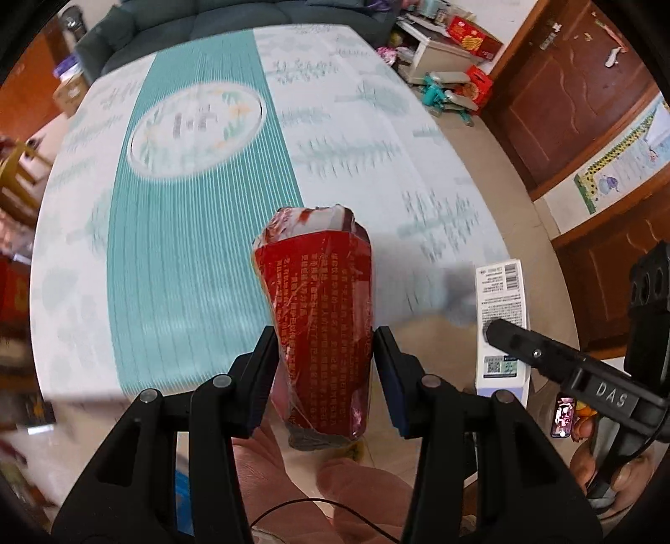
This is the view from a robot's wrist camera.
Prompt: From the point at (x=236, y=144), how far is the point at (x=519, y=218), in cm?
Response: 163.2 cm.

Prompt: How far does the point at (x=519, y=218) lie from the point of view of this shot, in cm?
Response: 126.0 cm.

Prompt: Estimate the real-world distance between the point at (x=255, y=321) and the point at (x=428, y=250). Use cm.
Response: 18.5 cm.

Prompt: Guess how far the point at (x=255, y=321) is from the lens. Use cm.
Response: 21.0 cm.

Prompt: Measure how far the point at (x=238, y=164) and the point at (x=346, y=258) are from each other. Use cm.
Response: 21.5 cm.

Prompt: Work out whether the point at (x=236, y=144) or the point at (x=346, y=258) is the more distant one.
Response: The point at (x=236, y=144).

Prompt: Which is at less depth: the point at (x=238, y=164) or the point at (x=369, y=122)?
Response: The point at (x=238, y=164).

